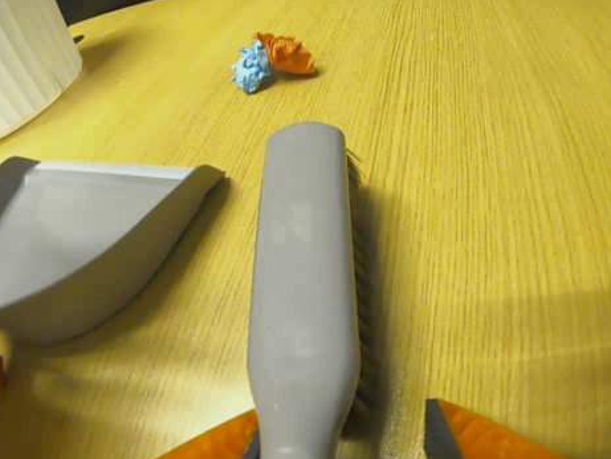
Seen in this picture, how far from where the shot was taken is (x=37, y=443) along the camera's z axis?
164mm

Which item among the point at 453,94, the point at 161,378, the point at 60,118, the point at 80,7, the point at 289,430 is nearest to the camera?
the point at 289,430

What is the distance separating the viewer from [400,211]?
0.212 meters

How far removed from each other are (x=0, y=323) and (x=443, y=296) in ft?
0.719

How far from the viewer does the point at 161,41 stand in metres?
0.447

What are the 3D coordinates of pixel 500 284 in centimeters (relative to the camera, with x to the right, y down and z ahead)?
(8.7, 2.8, 17.4)

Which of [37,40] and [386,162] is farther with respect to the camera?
[37,40]

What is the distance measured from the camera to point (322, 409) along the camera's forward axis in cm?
11.0

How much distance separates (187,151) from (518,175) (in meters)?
0.216

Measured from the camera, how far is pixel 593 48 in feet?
0.937

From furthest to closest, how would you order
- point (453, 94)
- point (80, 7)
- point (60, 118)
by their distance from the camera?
point (80, 7) > point (60, 118) > point (453, 94)

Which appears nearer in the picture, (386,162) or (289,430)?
(289,430)

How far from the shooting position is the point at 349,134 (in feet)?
0.858

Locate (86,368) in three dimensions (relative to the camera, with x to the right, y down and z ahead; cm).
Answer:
(-11.6, 8.1, 18.9)

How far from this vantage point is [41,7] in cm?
34.3

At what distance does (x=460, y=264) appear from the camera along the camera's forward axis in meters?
0.185

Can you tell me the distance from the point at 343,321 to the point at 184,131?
0.232 meters

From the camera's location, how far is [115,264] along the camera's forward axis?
0.617 feet

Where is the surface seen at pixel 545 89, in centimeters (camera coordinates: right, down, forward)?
(17.2, -11.7, 25.6)

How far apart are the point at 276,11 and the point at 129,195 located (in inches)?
13.04

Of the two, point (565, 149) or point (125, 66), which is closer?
point (565, 149)

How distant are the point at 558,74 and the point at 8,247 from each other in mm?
439

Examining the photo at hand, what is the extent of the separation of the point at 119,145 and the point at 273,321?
25.6 cm
